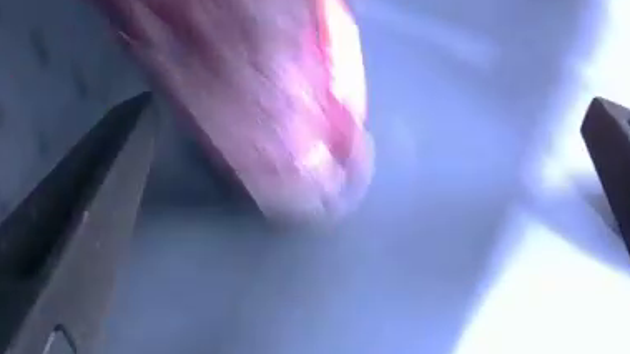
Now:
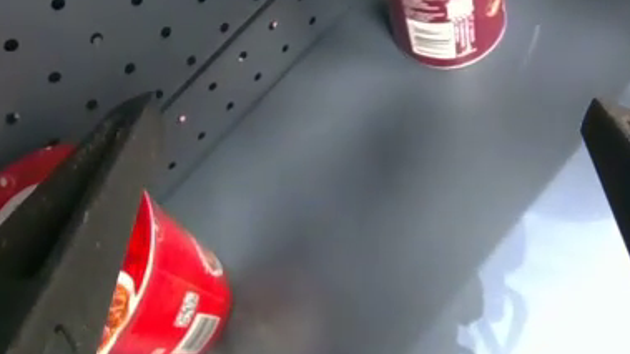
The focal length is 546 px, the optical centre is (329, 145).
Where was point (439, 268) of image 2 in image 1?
out of view
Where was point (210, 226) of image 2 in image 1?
out of view
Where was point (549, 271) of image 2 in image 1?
out of view
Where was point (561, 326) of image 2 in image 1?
out of view
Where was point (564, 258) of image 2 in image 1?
out of view
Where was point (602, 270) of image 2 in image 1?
out of view
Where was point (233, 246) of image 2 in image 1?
out of view
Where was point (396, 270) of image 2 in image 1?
out of view
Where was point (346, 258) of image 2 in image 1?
out of view
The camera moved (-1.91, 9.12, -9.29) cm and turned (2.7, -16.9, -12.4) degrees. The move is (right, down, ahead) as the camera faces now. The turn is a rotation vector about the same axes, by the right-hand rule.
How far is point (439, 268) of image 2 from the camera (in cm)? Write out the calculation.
In image 1: out of view, so can't triangulate
Depth by eye ≈ 27.1 cm
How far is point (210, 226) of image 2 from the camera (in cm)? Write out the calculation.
In image 1: out of view, so can't triangulate
Depth by eye ≈ 31.1 cm
